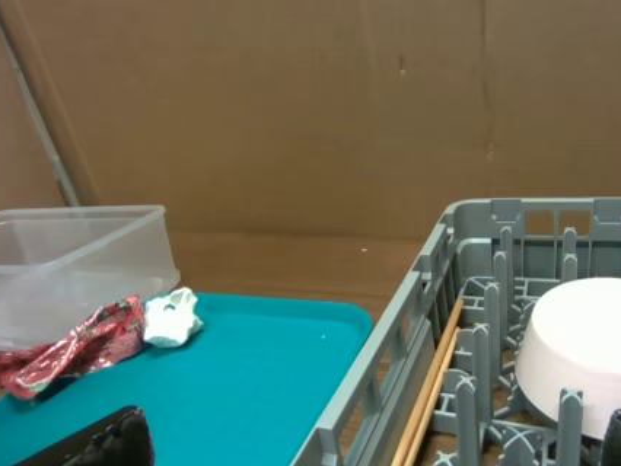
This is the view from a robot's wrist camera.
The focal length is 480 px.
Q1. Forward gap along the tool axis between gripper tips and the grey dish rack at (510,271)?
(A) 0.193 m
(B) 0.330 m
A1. (B)

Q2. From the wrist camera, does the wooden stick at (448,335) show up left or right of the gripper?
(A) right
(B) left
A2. (A)

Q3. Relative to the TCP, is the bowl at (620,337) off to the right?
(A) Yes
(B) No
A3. (A)

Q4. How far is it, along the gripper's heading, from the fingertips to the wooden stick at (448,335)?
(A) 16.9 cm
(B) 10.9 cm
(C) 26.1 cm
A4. (C)

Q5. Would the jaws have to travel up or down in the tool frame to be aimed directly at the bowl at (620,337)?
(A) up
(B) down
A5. (B)

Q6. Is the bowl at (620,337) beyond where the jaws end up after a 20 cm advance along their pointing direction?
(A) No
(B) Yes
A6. (A)

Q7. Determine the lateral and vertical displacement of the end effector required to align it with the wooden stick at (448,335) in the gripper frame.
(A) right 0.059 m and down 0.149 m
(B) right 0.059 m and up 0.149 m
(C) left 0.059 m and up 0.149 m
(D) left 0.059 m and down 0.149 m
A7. (A)

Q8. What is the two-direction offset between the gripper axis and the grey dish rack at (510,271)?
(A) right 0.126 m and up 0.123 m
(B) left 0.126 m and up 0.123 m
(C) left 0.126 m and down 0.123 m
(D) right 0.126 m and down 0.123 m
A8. (D)

